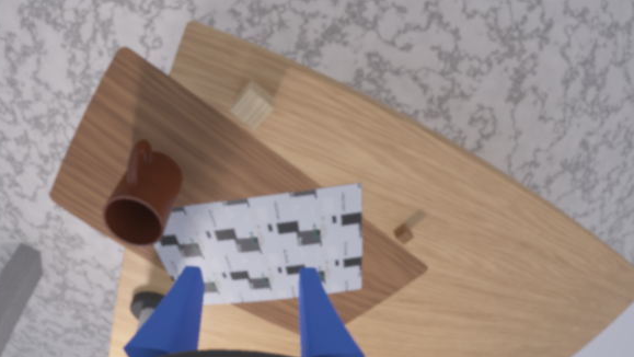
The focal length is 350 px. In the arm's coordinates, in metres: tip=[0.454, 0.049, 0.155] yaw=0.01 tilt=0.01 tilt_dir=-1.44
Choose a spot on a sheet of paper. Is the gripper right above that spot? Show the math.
Sheet of paper: pixel (267, 243)
Where the gripper would land: (264, 84)
Error right in the picture ≈ 0.000 m
Error up in the picture ≈ -0.225 m
Picture right, in the arm's axes = (cos(yaw), sin(yaw)) = (cos(0.01), sin(0.01)) = (1.000, 0.010)
Picture up, in the arm's axes = (-sin(yaw), cos(yaw)) = (-0.010, 1.000)
Move = error right * picture right + error up * picture up = 0.000 * (1.000, 0.010) + (-0.225) * (-0.010, 1.000) = (0.002, -0.225) m
New position = tip + move = (0.454, 0.049) + (0.002, -0.225) = (0.456, -0.176) m
Distance to move = sqrt(0.002^2 + (-0.225)^2) = 0.225 m
Lined up (within 0.02 m)? 0.225 >= 0.02, so no
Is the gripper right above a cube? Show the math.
Cube: pixel (252, 104)
Where the gripper would land: (264, 84)
Error right in the picture ≈ -0.011 m
Error up in the picture ≈ -0.011 m
Picture right, in the arm's axes = (cos(yaw), sin(yaw)) = (cos(0.01), sin(0.01)) = (1.000, 0.010)
Picture up, in the arm's axes = (-sin(yaw), cos(yaw)) = (-0.010, 1.000)
Move = error right * picture right + error up * picture up = -0.011 * (1.000, 0.010) + (-0.011) * (-0.010, 1.000) = (-0.011, -0.011) m
New position = tip + move = (0.454, 0.049) + (-0.011, -0.011) = (0.443, 0.038) m
Distance to move = sqrt((-0.011)^2 + (-0.011)^2) = 0.016 m
Lined up (within 0.02 m)? 0.016 < 0.02, so yes
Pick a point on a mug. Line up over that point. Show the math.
Mug: pixel (148, 189)
Where the gripper would land: (264, 84)
Error right in the picture ≈ -0.119 m
Error up in the picture ≈ -0.084 m
Picture right, in the arm's axes = (cos(yaw), sin(yaw)) = (cos(0.01), sin(0.01)) = (1.000, 0.010)
Picture up, in the arm's axes = (-sin(yaw), cos(yaw)) = (-0.010, 1.000)
Move = error right * picture right + error up * picture up = -0.119 * (1.000, 0.010) + (-0.084) * (-0.010, 1.000) = (-0.118, -0.085) m
New position = tip + move = (0.454, 0.049) + (-0.118, -0.085) = (0.336, -0.036) m
Distance to move = sqrt((-0.118)^2 + (-0.085)^2) = 0.145 m
Lined up before the move (within 0.02 m)? 0.145 >= 0.02, so no
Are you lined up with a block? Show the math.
Block: pixel (403, 233)
Where the gripper would land: (264, 84)
Error right in the picture ≈ 0.185 m
Error up in the picture ≈ -0.197 m
Picture right, in the arm's axes = (cos(yaw), sin(yaw)) = (cos(0.01), sin(0.01)) = (1.000, 0.010)
Picture up, in the arm's axes = (-sin(yaw), cos(yaw)) = (-0.010, 1.000)
Move = error right * picture right + error up * picture up = 0.185 * (1.000, 0.010) + (-0.197) * (-0.010, 1.000) = (0.187, -0.195) m
New position = tip + move = (0.454, 0.049) + (0.187, -0.195) = (0.641, -0.146) m
Distance to move = sqrt(0.187^2 + (-0.195)^2) = 0.270 m
Lined up (within 0.02 m)? 0.270 >= 0.02, so no
